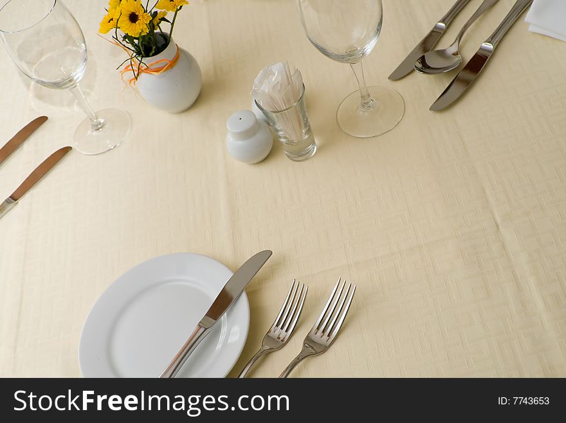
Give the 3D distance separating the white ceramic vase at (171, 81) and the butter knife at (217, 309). 33.5 centimetres or so.
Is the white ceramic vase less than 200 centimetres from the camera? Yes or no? yes
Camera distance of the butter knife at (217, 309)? It's roughly 91.7 centimetres from the lens.
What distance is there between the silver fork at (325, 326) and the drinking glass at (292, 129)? approx 23.9 centimetres
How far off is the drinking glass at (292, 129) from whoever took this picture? About 100.5 centimetres.
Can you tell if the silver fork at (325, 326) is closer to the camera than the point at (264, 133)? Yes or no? yes
